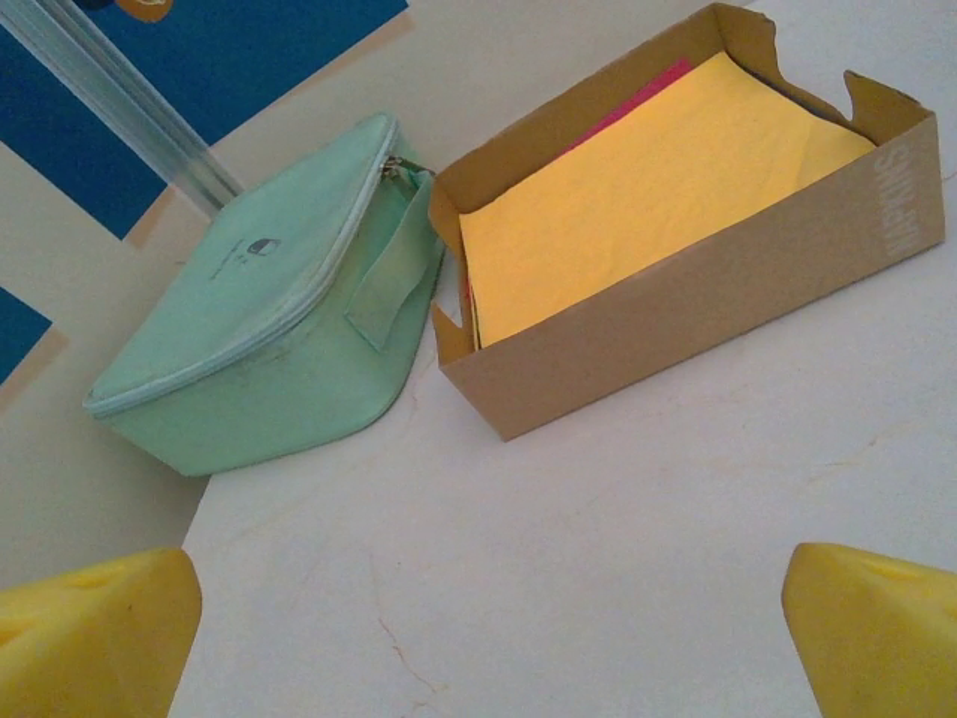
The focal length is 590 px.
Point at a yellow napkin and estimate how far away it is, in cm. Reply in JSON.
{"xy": [719, 145], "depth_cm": 31.8}
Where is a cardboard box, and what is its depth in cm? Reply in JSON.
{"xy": [872, 213], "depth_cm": 21.5}
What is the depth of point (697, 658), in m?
0.183
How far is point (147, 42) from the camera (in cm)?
53.2
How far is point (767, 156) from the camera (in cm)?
29.0
